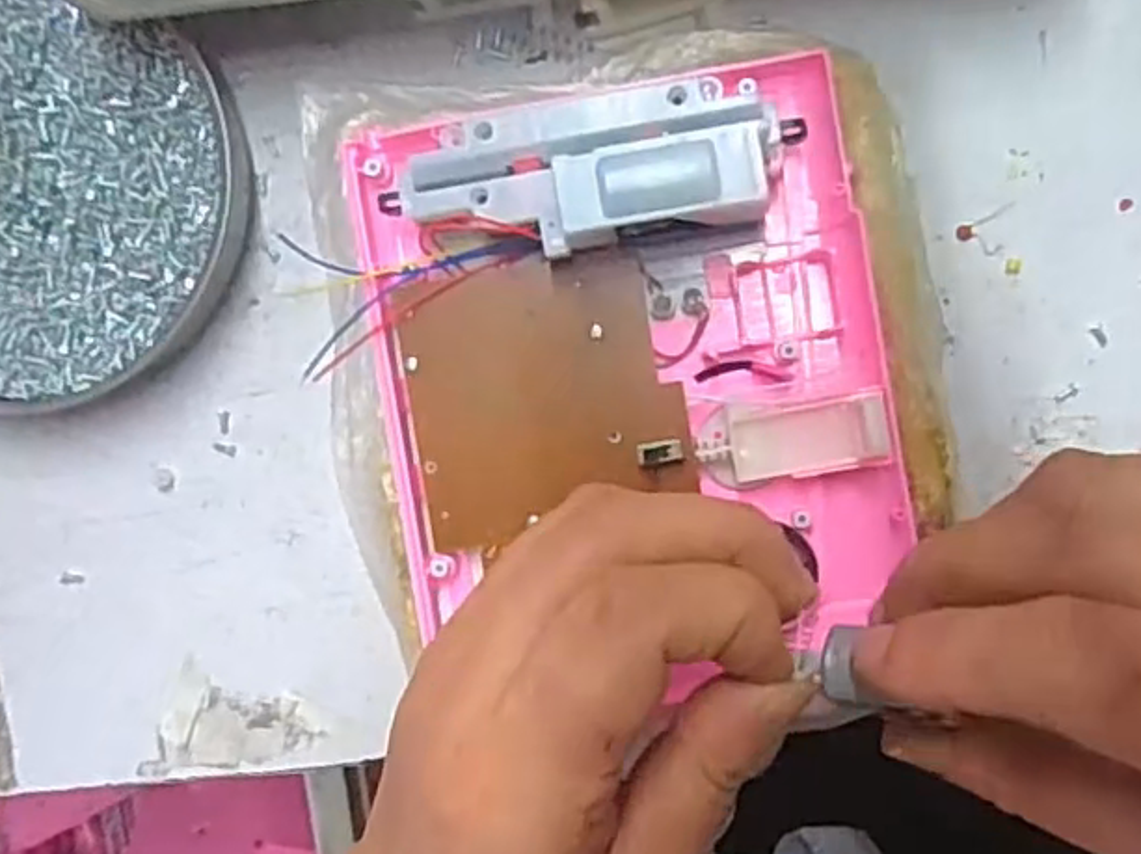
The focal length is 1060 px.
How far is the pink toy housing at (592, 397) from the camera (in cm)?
27.2
